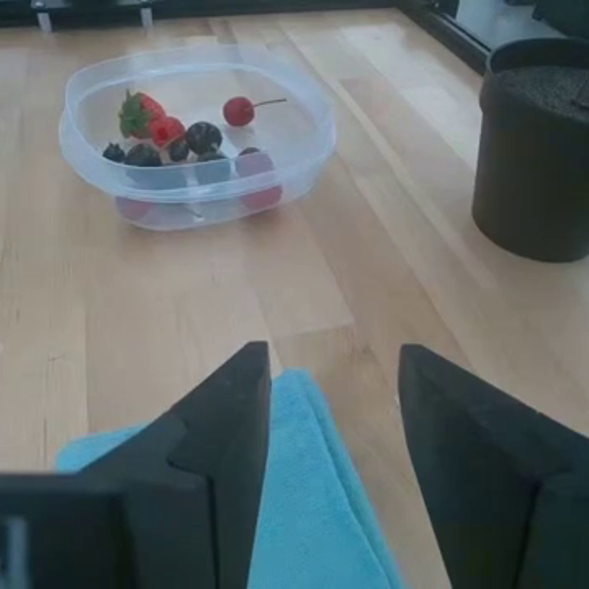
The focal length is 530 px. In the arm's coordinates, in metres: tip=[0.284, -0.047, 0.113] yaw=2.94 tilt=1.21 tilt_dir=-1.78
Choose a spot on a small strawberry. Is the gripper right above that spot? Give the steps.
Small strawberry: at (143, 112)
Spot straight below the gripper: (307, 577)
Offset right in the image ≈ -0.110 m
Offset up in the image ≈ 0.298 m
Image right, in the arm's axes = (cos(yaw), sin(yaw)) = (cos(2.94), sin(2.94)) = (-0.980, 0.200)
Image up, in the arm's axes = (-sin(yaw), cos(yaw)) = (-0.200, -0.980)
Move = offset right × image right + offset up × image up = -0.110 × (-0.980, 0.200) + 0.298 × (-0.200, -0.980) = (0.048, -0.314) m
New position = tip + move = (0.284, -0.047) + (0.048, -0.314) = (0.332, -0.361) m
Length of the move = √(0.048² + (-0.314)²) = 0.318 m
Lined up (within 0.02 m)? 0.318 ≥ 0.02, so no
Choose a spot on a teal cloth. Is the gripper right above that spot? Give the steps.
Teal cloth: at (321, 548)
Spot straight below the gripper: (307, 577)
Offset right in the image ≈ 0.005 m
Offset up in the image ≈ 0.008 m
Image right, in the arm's axes = (cos(yaw), sin(yaw)) = (cos(2.94), sin(2.94)) = (-0.980, 0.200)
Image up, in the arm's axes = (-sin(yaw), cos(yaw)) = (-0.200, -0.980)
Move = offset right × image right + offset up × image up = 0.005 × (-0.980, 0.200) + 0.008 × (-0.200, -0.980) = (-0.006, -0.007) m
New position = tip + move = (0.284, -0.047) + (-0.006, -0.007) = (0.278, -0.054) m
Length of the move = √((-0.006)² + (-0.007)²) = 0.009 m
Lined up (within 0.02 m)? 0.009 < 0.02, so yes
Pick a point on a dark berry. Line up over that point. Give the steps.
Dark berry: at (202, 136)
Spot straight below the gripper: (307, 577)
Offset right in the image ≈ -0.067 m
Offset up in the image ≈ 0.281 m
Image right, in the arm's axes = (cos(yaw), sin(yaw)) = (cos(2.94), sin(2.94)) = (-0.980, 0.200)
Image up, in the arm's axes = (-sin(yaw), cos(yaw)) = (-0.200, -0.980)
Move = offset right × image right + offset up × image up = -0.067 × (-0.980, 0.200) + 0.281 × (-0.200, -0.980) = (0.009, -0.289) m
New position = tip + move = (0.284, -0.047) + (0.009, -0.289) = (0.293, -0.336) m
Length of the move = √(0.009² + (-0.289)²) = 0.289 m
Lined up before the move (within 0.02 m)? 0.289 ≥ 0.02, so no
